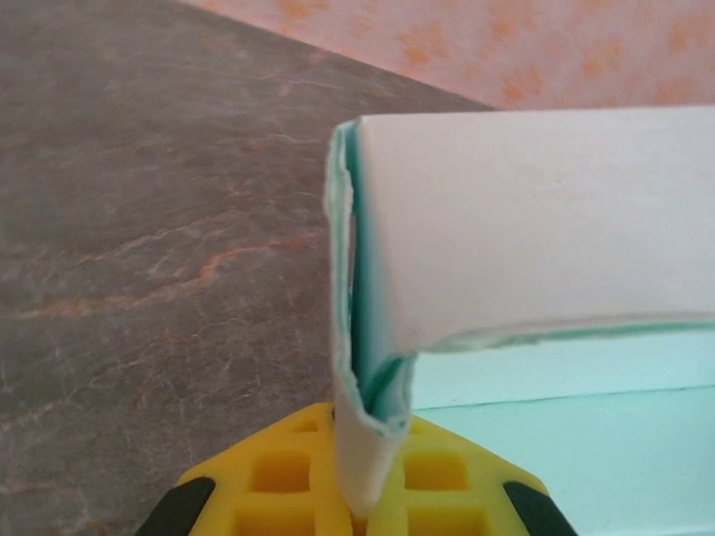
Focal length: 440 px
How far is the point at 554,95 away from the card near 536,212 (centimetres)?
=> 58.6 centimeters
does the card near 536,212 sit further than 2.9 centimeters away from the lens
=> Yes
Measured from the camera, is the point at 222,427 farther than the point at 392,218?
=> Yes
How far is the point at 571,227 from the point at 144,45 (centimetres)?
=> 38.6 centimeters
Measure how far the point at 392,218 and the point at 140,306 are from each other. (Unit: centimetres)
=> 22.2 centimeters
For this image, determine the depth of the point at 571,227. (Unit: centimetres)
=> 6.1 centimeters
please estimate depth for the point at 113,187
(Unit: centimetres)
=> 27.3 centimeters
